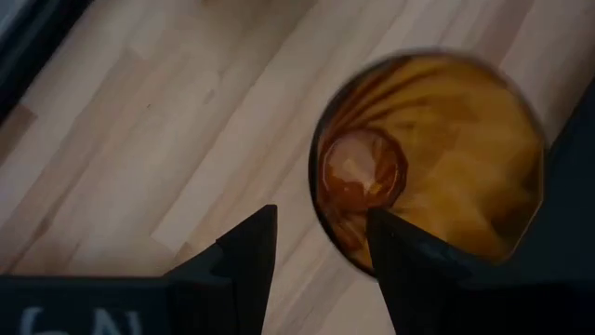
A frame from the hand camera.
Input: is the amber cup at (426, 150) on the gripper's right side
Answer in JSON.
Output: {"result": true}
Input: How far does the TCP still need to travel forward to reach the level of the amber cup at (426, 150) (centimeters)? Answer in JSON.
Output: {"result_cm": 11.4}
